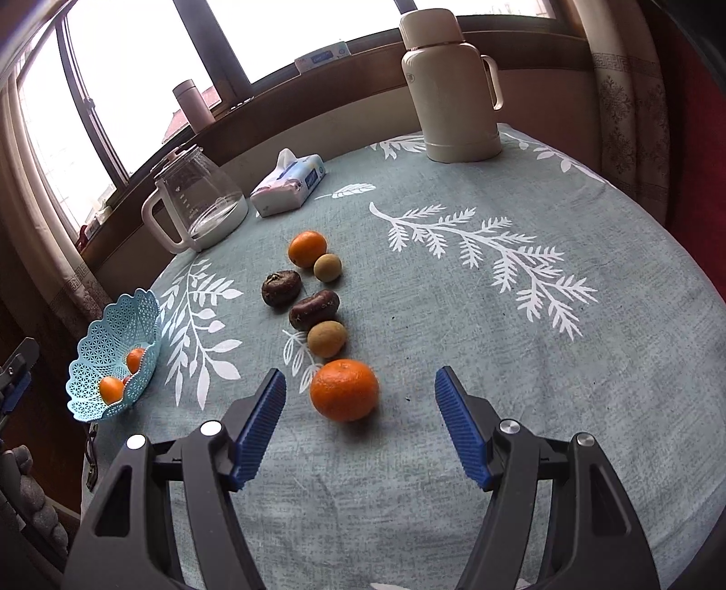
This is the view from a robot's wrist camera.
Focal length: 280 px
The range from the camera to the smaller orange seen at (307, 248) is 28 centimetres.
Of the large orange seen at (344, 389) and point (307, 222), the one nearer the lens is the large orange seen at (344, 389).
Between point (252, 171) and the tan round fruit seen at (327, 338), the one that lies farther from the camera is point (252, 171).
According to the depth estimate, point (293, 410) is 18 centimetres from the camera.
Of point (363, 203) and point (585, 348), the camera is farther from point (363, 203).
